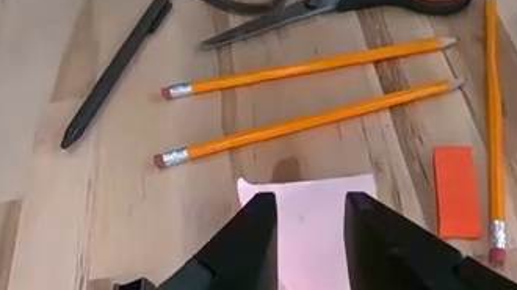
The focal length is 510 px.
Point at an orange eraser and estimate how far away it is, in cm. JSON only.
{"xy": [459, 217], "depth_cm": 25.2}
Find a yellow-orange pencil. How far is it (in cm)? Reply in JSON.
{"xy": [177, 155], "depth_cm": 29.4}
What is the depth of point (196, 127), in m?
0.31
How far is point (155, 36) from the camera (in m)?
0.36
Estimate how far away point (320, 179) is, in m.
0.28
